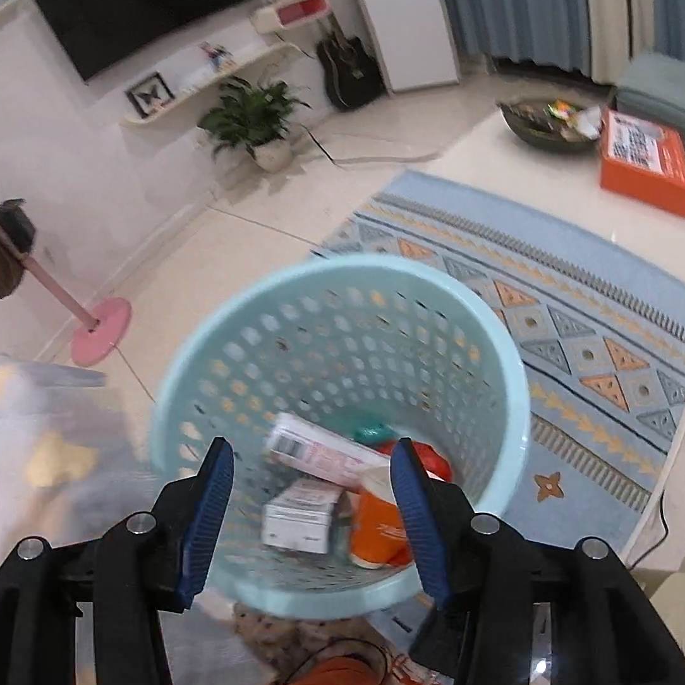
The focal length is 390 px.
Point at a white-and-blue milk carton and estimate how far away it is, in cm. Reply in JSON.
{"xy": [303, 514], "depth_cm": 30.3}
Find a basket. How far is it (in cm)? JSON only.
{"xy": [340, 272], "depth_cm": 31.2}
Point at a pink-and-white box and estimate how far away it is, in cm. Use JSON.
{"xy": [321, 451], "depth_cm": 36.4}
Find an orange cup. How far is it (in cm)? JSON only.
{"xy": [378, 529], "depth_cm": 33.8}
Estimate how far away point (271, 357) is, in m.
0.37
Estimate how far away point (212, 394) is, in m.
0.33
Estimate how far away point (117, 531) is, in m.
0.07
